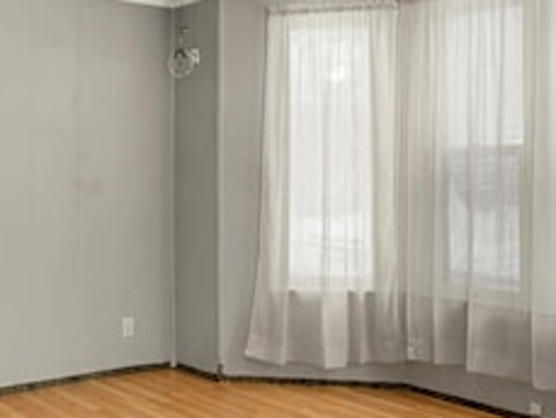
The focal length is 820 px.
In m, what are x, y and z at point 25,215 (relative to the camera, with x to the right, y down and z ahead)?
(-1.53, 0.04, 4.80)

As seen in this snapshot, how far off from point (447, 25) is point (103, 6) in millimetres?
2114

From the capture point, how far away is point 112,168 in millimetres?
5228

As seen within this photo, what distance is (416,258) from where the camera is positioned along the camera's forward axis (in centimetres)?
503

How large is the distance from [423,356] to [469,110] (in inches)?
56.7

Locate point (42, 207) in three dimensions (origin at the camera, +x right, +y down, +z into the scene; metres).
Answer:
(-1.45, -0.01, 4.88)

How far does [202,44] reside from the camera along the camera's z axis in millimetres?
5300

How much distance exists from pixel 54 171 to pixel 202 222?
3.39ft

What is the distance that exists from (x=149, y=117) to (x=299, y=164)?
1085 mm

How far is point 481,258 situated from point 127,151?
7.40 feet

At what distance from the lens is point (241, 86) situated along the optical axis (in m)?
5.21

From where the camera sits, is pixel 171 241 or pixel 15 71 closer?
pixel 15 71

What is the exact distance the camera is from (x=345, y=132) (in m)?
5.06

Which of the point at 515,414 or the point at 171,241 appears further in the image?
the point at 171,241

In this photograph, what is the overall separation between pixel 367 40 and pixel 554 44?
43.8 inches

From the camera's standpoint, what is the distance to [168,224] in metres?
5.55

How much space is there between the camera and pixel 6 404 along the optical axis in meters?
4.56

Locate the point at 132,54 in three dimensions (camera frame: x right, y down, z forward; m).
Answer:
(-0.97, -1.02, 5.31)

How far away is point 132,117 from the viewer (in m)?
5.33

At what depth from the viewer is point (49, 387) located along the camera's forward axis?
4.93 meters

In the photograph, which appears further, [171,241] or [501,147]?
[171,241]
